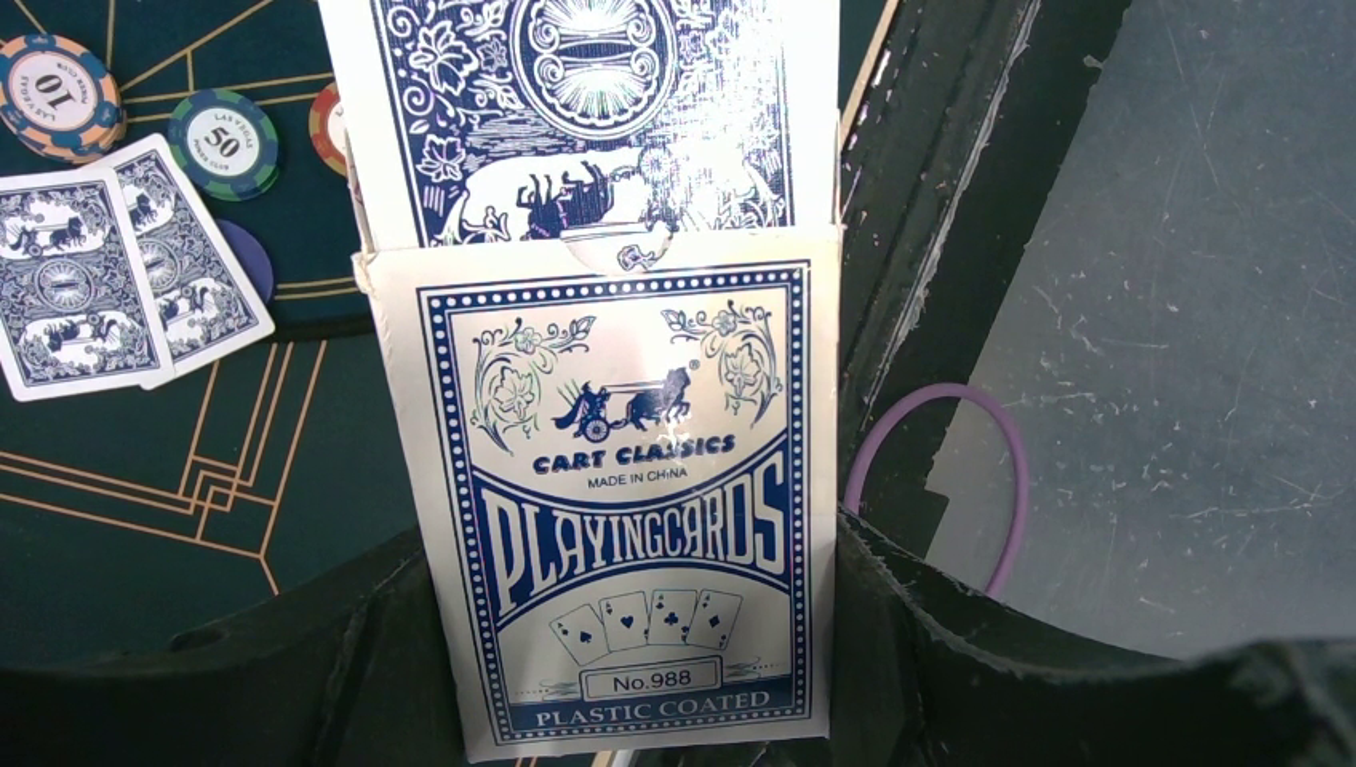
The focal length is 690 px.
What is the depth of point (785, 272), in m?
0.10
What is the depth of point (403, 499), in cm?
32.7
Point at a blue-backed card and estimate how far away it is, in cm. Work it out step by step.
Pixel: (82, 344)
Endpoints: (61, 172), (89, 391)
Apparent size = √((89 - 61)² + (391 - 172)²) = 221 px
Actual size ≈ 8.9 cm
Depth = focal length × actual size / apparent size = 690 × 8.9 / 221 = 27.8 cm
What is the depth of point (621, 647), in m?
0.09
